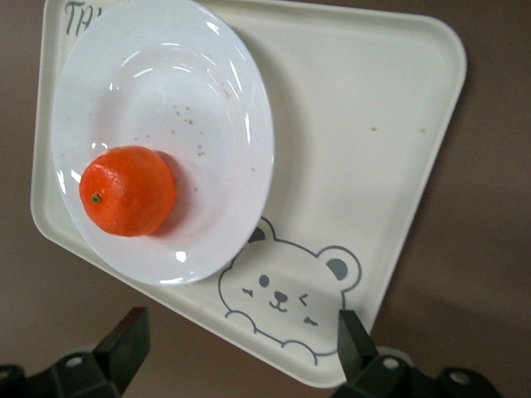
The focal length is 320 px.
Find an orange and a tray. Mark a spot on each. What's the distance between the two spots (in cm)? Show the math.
Orange: at (128, 190), depth ≈ 23.7 cm
Tray: at (363, 83), depth ≈ 21.5 cm
Gap in the image plane ≈ 18.3 cm
Depth gap = 23.7 - 21.5 = 2.2 cm
Total distance = sqrt(gap in the image plane^2 + depth gap^2) = sqrt(18.3^2 + 2.2^2) = 18.4 cm
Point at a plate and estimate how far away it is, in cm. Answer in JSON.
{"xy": [159, 76], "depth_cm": 27.7}
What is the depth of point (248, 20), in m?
0.24
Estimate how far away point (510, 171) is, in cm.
19.0
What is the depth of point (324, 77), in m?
0.23
